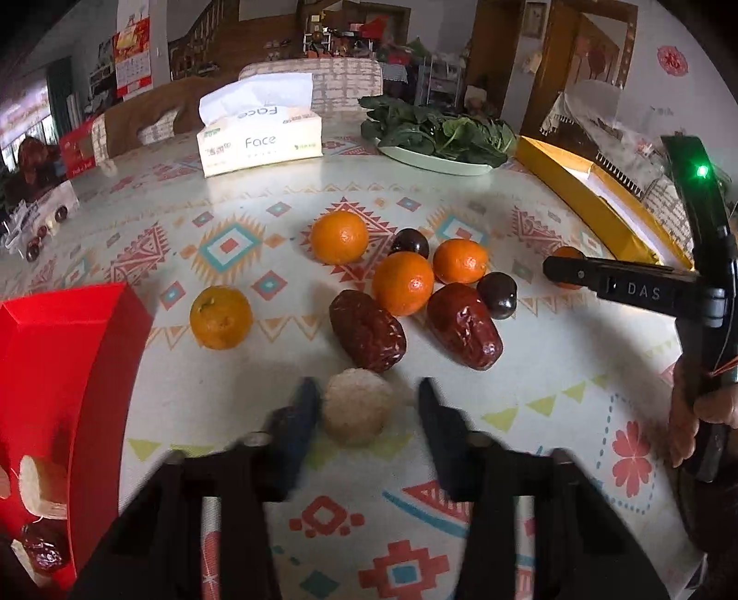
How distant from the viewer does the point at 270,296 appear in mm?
162

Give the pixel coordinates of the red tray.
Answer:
(65,351)

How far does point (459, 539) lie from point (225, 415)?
121 millimetres

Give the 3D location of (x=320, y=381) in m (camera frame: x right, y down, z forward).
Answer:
(-0.023, 0.034, 0.132)

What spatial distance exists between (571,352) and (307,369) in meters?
0.166

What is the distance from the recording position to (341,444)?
0.375 feet

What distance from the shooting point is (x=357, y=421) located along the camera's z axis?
0.105 metres

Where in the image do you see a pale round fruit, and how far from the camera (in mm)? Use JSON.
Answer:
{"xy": [356, 406], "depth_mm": 108}

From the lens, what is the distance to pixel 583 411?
126 millimetres

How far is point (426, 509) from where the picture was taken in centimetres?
9.8

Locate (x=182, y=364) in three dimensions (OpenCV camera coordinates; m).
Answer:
(-0.101, 0.029, 0.128)

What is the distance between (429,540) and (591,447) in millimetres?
107

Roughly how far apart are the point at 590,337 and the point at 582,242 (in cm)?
14.6

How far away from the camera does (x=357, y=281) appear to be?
17.4cm

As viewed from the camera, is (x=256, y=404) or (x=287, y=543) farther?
(x=256, y=404)

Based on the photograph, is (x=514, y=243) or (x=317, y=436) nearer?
(x=317, y=436)

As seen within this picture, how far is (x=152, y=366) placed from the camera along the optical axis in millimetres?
125

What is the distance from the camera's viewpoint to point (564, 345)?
15.5 cm

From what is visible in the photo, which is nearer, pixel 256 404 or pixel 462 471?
pixel 462 471
